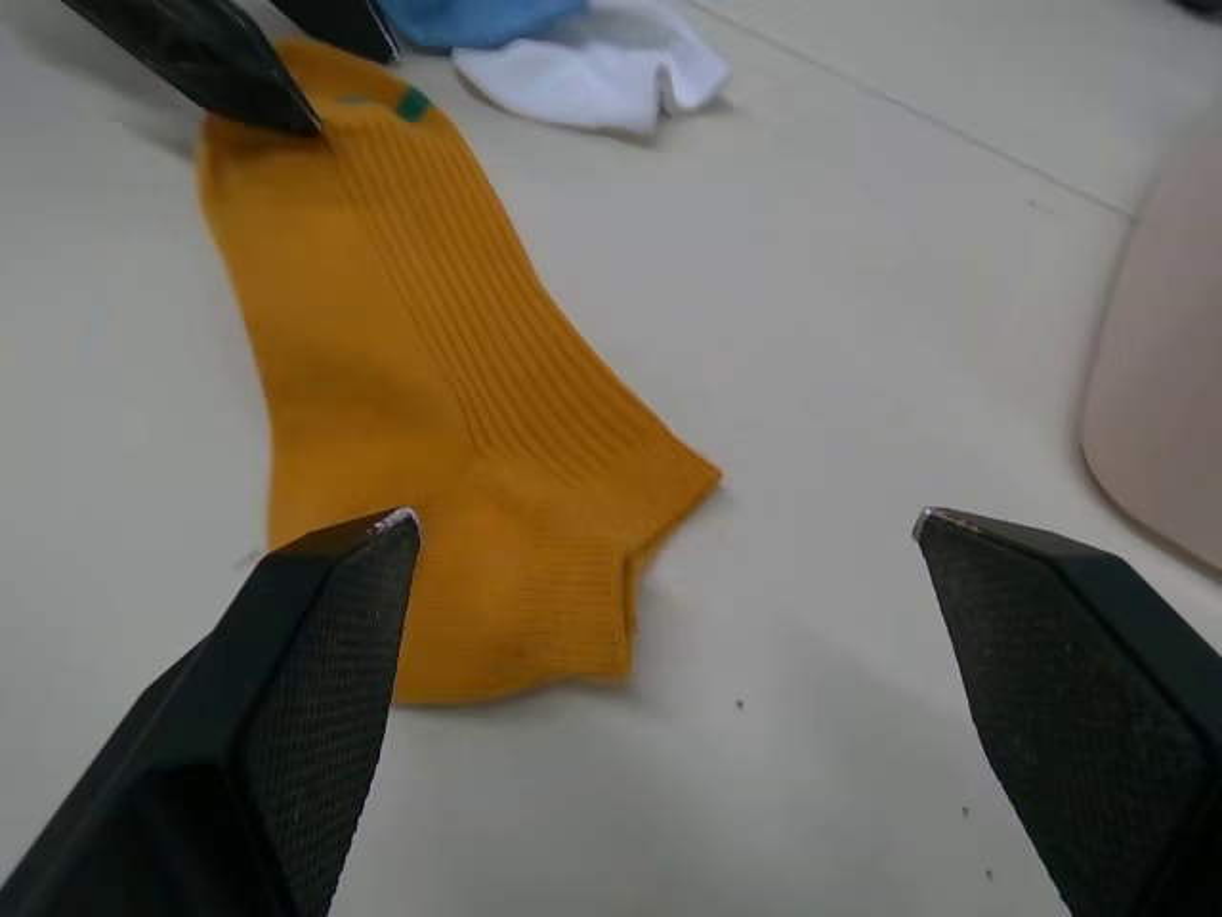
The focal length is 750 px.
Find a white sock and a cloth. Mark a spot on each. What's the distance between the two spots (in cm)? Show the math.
White sock: pixel (625, 62), depth: about 26.4 cm
Cloth: pixel (430, 386), depth: about 17.7 cm
Gap in the image plane: about 13.3 cm
Depth gap = 26.4 - 17.7 = 8.7 cm
Total distance = sqrt(gap in the image plane^2 + depth gap^2) = sqrt(13.3^2 + 8.7^2) = 15.9 cm
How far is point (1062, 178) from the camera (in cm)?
28.5
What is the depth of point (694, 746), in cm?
14.1
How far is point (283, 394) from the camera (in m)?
0.168
